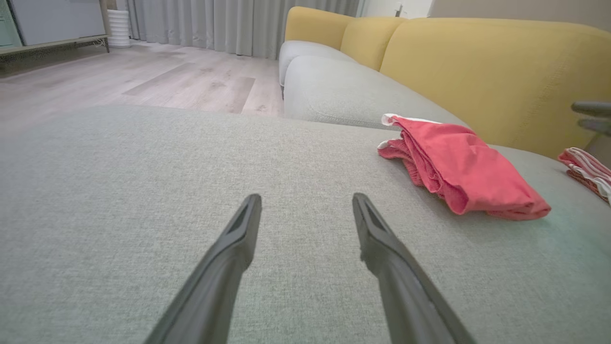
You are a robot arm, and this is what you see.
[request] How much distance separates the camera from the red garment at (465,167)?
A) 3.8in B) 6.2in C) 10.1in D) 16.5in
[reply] C) 10.1in
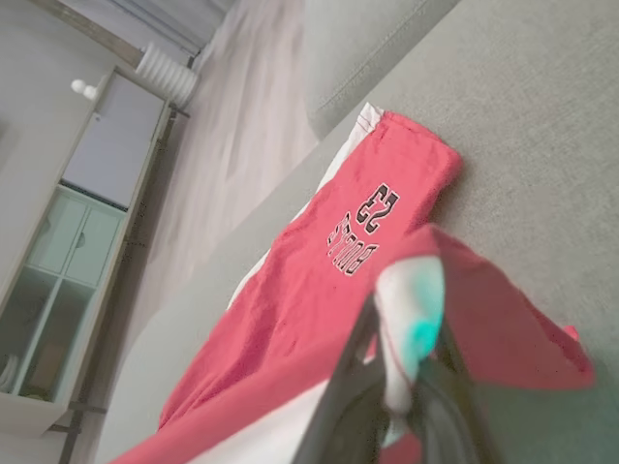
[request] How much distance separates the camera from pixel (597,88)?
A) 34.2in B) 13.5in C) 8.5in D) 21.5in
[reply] C) 8.5in
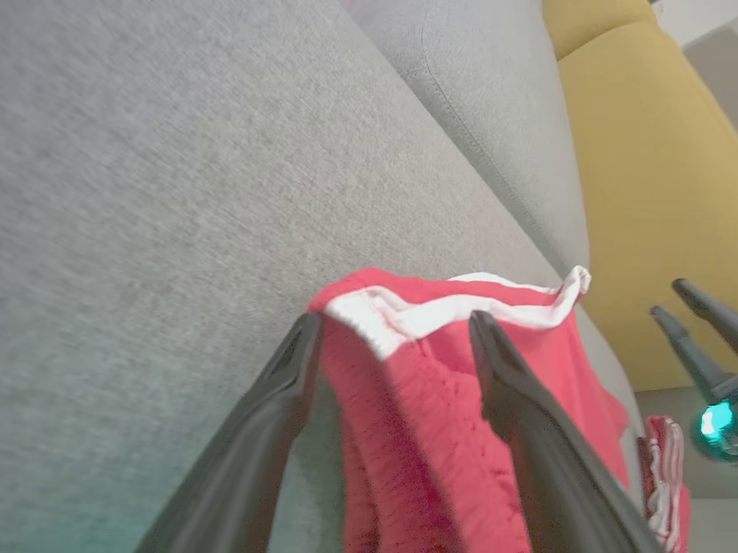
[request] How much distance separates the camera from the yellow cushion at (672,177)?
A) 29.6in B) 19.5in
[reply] A) 29.6in
